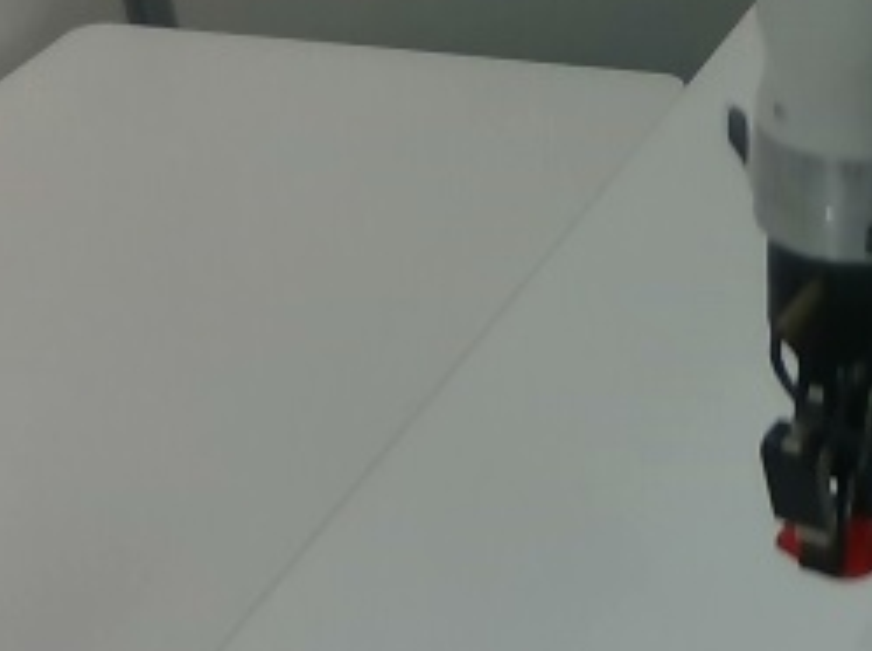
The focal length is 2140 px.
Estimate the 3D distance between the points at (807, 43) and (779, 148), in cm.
5.1
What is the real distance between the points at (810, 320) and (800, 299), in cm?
1.0
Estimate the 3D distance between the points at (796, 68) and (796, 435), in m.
0.163
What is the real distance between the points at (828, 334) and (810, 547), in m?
0.121
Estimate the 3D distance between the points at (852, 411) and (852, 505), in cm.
9.6
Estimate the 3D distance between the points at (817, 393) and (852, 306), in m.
0.049
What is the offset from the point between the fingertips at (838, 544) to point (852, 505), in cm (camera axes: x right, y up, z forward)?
0.8, 1.9, 1.0
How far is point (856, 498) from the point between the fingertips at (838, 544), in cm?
2.5
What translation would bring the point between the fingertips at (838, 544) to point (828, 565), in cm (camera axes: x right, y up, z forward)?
-0.8, -1.0, -2.8
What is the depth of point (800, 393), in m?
0.937
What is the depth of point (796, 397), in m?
0.937
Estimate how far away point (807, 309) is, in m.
0.913
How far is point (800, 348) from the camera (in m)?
0.927
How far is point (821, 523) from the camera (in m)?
0.957
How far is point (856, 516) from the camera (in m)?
1.043
